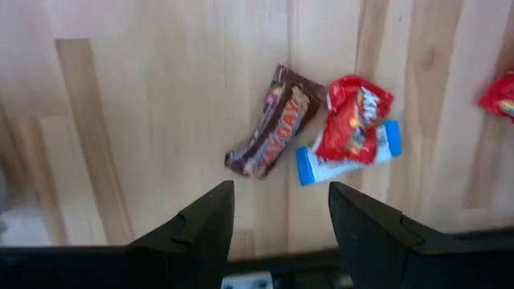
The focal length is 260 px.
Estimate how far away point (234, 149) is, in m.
0.22
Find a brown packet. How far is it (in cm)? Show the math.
Pixel: (295, 96)
Endpoints: (248, 175), (305, 78)
Size in pixels = √((305 - 248)² + (175 - 78)²) = 113 px
Physical size ≈ 8.6 cm
Depth = focal length × physical size / size in pixels = 260 × 8.6 / 113 = 19.8 cm
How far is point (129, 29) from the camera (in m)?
0.18
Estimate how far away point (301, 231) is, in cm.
25.4
